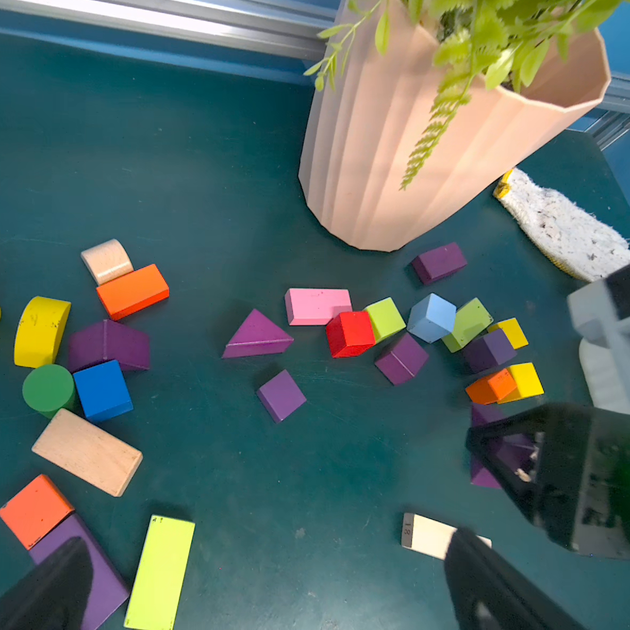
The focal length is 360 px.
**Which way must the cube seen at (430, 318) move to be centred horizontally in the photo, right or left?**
left

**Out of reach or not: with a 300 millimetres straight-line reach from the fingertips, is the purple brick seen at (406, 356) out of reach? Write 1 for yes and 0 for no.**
0

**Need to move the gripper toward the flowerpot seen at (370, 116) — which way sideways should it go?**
right

